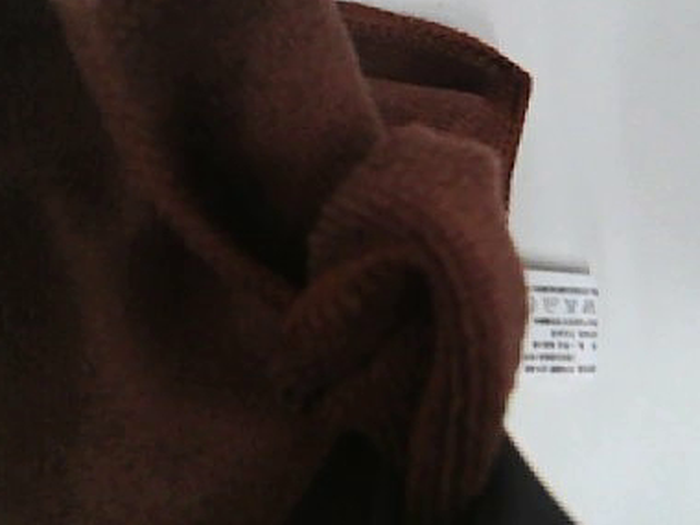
distant one of the bunched towel at pixel column 109, row 279, the spot at pixel column 479, row 96: the spot at pixel column 479, row 96
depth to the spot at pixel column 594, row 466: 22.9 cm
depth at the spot at pixel column 179, row 402: 16.6 cm
excess range of the spot at pixel column 513, row 196 relative to the spot at pixel column 2, row 382: 5.2 cm
true distance the bunched towel at pixel column 109, row 279 to the spot at pixel column 6, row 483: 3.7 cm
